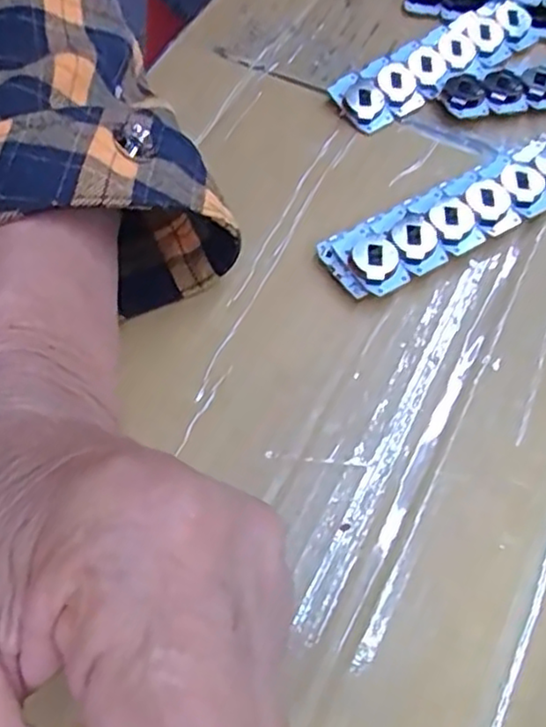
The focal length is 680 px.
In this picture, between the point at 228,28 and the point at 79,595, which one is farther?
the point at 228,28

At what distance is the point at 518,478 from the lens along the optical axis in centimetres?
22.7

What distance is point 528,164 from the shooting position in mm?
289

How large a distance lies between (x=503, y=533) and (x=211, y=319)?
0.403ft

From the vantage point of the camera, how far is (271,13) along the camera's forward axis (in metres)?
0.345

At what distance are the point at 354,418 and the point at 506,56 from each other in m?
0.201

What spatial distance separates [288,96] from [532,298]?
0.142 metres

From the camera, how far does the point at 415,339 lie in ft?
0.834

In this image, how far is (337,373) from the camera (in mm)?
243

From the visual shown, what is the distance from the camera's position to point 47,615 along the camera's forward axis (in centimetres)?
10.4

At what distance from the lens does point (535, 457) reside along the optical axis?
0.759 ft

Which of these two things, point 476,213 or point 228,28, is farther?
point 228,28

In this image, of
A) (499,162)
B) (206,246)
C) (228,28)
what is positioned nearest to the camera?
(206,246)

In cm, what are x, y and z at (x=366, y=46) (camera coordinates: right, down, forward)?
(4.4, -14.9, 33.2)

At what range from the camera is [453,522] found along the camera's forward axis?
8.63 inches

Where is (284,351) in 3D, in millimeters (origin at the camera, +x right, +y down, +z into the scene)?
(4, -4, 247)

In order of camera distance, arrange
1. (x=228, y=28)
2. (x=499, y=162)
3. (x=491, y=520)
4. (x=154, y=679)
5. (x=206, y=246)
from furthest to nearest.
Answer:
(x=228, y=28), (x=499, y=162), (x=206, y=246), (x=491, y=520), (x=154, y=679)

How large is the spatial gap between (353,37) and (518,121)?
0.089m

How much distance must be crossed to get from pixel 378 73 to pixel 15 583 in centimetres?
27.7

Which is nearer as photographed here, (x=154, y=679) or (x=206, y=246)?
(x=154, y=679)

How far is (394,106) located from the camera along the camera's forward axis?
31.0 cm

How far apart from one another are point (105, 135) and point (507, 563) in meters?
0.182

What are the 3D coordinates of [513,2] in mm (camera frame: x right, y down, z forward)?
(114, -172, 342)
